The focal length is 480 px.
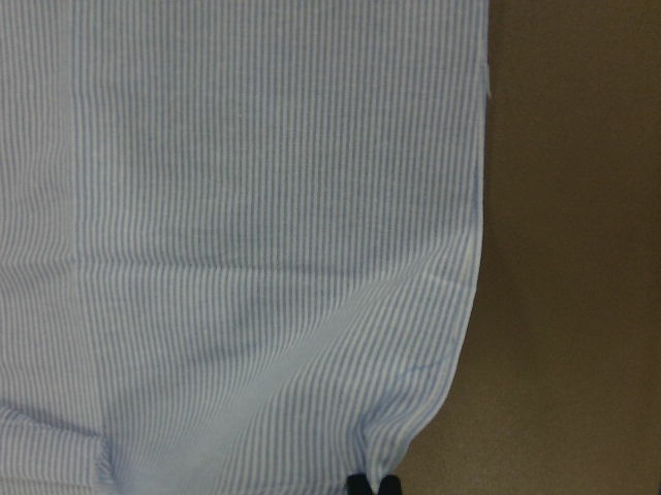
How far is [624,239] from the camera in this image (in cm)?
18.1

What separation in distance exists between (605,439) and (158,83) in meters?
0.23

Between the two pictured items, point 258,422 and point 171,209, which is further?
point 171,209

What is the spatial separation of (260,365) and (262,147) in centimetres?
8.6

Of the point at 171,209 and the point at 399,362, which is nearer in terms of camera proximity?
the point at 399,362

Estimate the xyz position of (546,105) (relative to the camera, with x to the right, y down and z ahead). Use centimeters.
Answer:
(7.9, -5.2, 17.6)

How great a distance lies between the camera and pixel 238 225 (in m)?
0.19

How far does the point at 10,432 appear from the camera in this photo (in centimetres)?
20.7

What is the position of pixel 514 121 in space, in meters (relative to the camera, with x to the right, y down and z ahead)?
(0.068, -0.046, 0.177)

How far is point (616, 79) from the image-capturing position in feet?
0.57

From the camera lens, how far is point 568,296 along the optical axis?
18.6 centimetres

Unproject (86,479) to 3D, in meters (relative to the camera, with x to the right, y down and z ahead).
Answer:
(-0.108, 0.102, 0.209)

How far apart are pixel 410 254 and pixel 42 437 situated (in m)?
0.18

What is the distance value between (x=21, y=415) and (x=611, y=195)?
0.858 feet

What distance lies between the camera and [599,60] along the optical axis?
17.2 centimetres

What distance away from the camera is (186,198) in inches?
7.45

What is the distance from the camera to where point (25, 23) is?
18.2 centimetres

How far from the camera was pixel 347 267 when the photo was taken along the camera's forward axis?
188mm

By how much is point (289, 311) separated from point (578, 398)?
12.1cm

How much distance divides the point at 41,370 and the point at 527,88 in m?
0.23
